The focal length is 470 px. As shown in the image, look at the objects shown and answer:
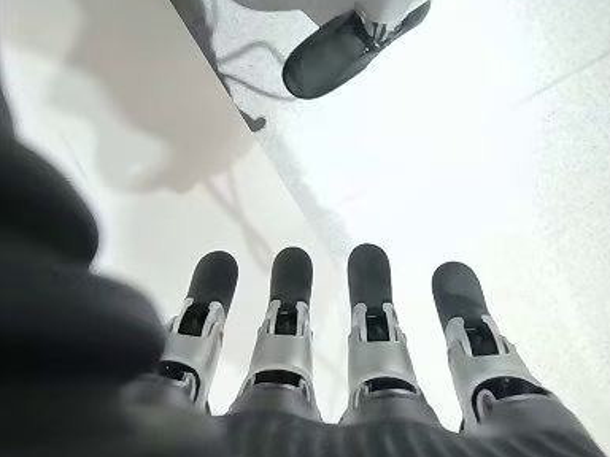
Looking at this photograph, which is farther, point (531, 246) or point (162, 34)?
point (531, 246)

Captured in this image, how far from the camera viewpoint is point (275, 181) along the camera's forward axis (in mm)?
552

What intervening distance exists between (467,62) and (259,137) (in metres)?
0.258

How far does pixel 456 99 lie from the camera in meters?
0.581

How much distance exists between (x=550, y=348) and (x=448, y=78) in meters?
0.392

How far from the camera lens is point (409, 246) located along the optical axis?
62.9cm

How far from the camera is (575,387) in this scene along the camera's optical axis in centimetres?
67.2

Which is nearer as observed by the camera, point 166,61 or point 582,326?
point 166,61

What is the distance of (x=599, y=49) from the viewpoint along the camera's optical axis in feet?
1.831

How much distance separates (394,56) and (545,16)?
0.547 feet

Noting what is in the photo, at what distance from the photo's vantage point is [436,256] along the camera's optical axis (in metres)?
0.632

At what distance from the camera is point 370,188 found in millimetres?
612

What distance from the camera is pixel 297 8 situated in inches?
22.21

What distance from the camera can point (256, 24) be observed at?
57.0cm

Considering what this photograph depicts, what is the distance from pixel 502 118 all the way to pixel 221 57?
342 millimetres

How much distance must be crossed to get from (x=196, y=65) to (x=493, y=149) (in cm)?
36.1

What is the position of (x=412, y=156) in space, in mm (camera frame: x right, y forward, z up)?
(132, 600, 89)

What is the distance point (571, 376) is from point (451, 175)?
1.125 ft

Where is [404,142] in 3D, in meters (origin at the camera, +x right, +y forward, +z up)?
(0.121, 0.596, 0.105)

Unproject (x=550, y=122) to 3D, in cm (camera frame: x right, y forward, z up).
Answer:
(28.8, 58.1, 12.3)

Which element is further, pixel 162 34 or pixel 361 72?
pixel 361 72
